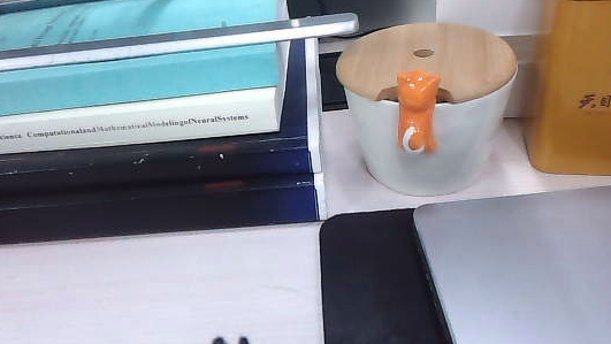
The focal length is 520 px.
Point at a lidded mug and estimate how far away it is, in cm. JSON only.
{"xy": [427, 106], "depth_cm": 27.2}
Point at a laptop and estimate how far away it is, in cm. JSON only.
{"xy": [544, 296], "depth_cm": 23.7}
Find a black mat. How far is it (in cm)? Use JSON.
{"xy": [376, 318], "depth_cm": 26.0}
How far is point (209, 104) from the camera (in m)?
0.324
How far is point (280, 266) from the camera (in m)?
0.299
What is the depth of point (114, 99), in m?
0.332
